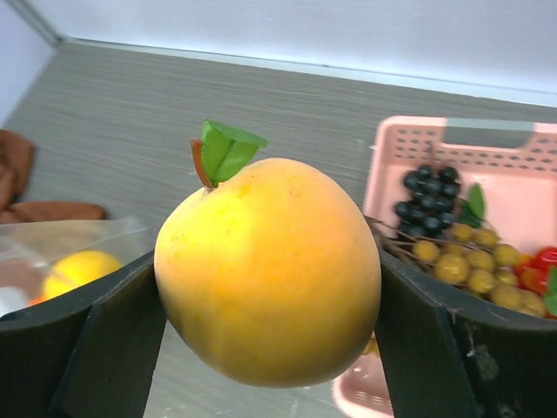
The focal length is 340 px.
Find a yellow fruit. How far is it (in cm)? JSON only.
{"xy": [270, 279], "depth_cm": 9.0}
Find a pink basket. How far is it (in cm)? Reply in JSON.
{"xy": [517, 176], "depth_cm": 38.8}
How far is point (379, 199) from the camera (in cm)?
40.6
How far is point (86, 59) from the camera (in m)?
0.69
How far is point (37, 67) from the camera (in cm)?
75.2
